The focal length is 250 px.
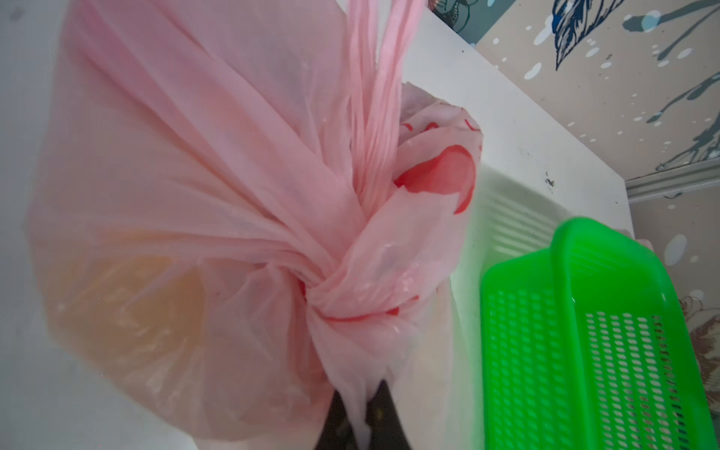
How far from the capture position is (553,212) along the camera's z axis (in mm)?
402

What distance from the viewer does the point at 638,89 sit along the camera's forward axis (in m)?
0.425

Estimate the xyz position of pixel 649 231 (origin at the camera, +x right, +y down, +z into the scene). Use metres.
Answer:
(0.676, 0.027, 0.586)

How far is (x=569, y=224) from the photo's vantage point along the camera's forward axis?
0.213 metres

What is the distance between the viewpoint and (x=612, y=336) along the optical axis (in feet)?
1.082

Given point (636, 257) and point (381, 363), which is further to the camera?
point (636, 257)

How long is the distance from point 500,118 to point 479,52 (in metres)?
0.114

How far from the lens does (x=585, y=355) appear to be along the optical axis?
0.343 meters

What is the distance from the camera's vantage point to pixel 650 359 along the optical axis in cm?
30.2

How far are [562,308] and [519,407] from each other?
9.2 centimetres

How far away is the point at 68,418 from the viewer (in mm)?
124

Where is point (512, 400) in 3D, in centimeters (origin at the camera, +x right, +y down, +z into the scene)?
(13.3, 14.6, 21.8)

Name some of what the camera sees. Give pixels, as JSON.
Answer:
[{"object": "fruit", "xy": [128, 303]}, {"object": "knot", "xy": [342, 300]}]

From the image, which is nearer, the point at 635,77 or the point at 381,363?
the point at 381,363

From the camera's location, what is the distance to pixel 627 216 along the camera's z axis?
1.842 ft

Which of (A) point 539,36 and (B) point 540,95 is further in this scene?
(B) point 540,95

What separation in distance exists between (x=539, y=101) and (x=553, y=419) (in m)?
0.485

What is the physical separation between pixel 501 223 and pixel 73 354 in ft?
1.272
